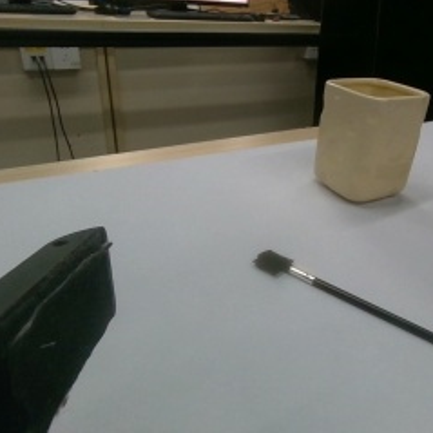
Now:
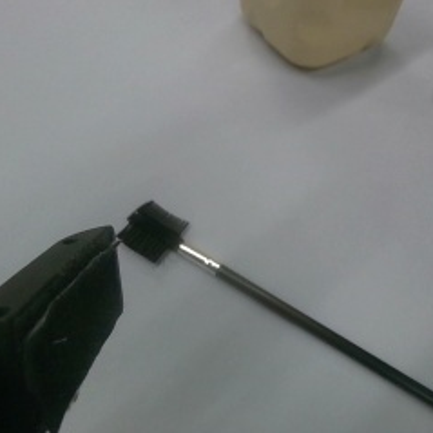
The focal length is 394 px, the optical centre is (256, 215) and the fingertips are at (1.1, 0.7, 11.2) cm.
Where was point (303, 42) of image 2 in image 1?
[354, 185]
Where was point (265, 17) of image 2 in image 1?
[331, 172]
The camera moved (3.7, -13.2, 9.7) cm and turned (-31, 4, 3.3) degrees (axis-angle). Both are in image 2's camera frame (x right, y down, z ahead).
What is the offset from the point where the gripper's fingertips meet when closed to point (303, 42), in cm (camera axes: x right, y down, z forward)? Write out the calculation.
In image 1: (354, 185)
Lens distortion: small
Corrected for the turn = (354, 185) rotated by (31, -4, -3.3) degrees = (334, -68)
Disparity in y = -68 − 42 = -110 px
Pixels from centre = -68 − 215 = -283 px
Depth = (focal length × move down − pixels from centre × move ahead) / disparity = (394 × (-13.2) − (-283) × 9.7) / (-110) = (-5200.8 − (-2745.1)) / (-110) = -2455.7 / (-110) = 22.3 cm
Right of the camera = (x − centre x) × depth / focal length = (303 − 256) × 22.3 / 394 = 2.7 cm
Down from the camera = (y − centre y) × depth / focal length = (42 − 215) × 22.3 / 394 = -9.8 cm
Offset = (right, down, depth) − fingertips = (2.7, -9.8, 22.3) − (1.1, 0.7, 11.2) = (1.6, -10.5, 11.1) cm
Between the fingers? no
